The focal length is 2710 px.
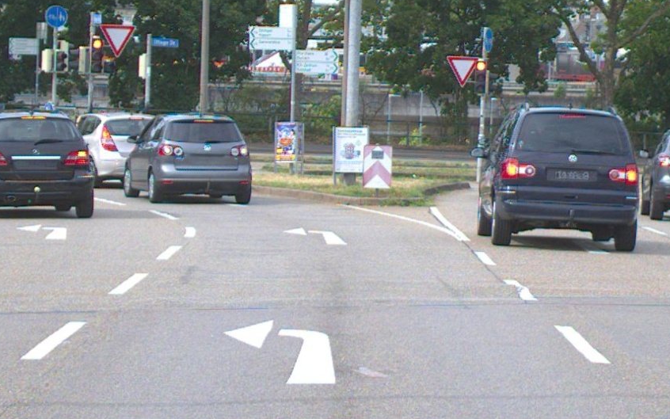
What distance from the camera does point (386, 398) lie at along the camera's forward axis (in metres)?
13.8

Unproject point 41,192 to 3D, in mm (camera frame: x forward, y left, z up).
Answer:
(39368, 4246, 249)

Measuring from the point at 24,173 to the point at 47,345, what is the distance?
896 inches

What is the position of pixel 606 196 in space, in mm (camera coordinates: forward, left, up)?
(31893, -3193, 148)

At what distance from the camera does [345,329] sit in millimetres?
18217

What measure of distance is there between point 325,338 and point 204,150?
1136 inches

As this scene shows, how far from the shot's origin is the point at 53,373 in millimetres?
15030

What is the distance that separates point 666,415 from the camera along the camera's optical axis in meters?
13.3

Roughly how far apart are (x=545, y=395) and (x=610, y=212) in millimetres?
17855

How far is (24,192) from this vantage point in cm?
3935

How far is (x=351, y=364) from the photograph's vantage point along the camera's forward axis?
15584 mm

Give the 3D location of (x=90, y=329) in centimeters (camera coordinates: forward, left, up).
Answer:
(1815, 163, -79)

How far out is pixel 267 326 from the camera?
60.9 feet

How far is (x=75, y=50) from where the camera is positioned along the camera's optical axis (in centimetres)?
7477

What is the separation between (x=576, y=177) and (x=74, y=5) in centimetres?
4407

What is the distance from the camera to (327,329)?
18.2 meters
